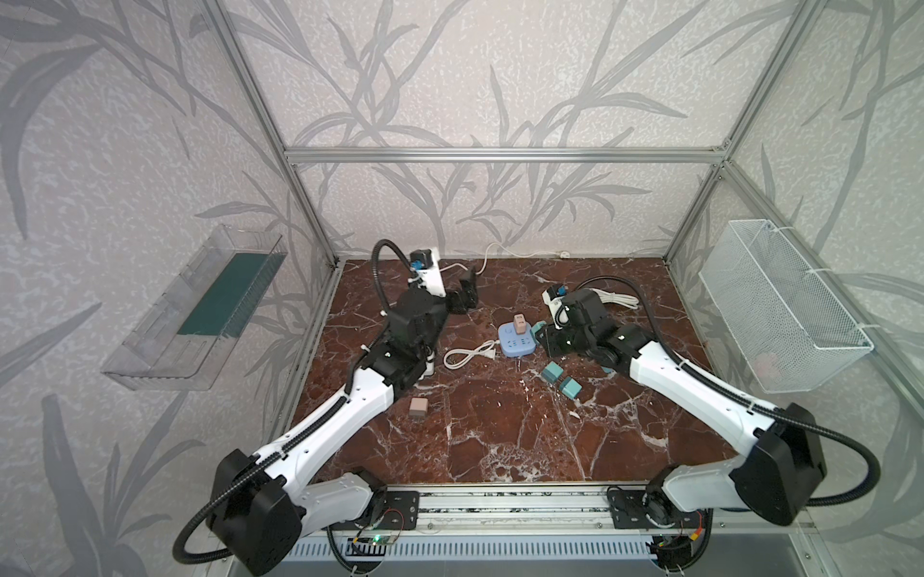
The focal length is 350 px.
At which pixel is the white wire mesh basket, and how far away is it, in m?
(783, 338), 0.790 m
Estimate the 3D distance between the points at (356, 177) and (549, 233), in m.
0.644
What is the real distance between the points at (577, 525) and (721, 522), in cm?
29.9
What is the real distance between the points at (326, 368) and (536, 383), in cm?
58.0
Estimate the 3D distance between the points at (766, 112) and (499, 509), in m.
1.120
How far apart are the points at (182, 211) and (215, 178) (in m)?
0.121
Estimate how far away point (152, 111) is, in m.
0.610
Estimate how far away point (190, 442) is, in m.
0.694
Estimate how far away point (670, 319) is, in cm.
109.1
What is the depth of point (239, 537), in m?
0.416
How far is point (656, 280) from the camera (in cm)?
119.3
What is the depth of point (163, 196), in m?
0.634
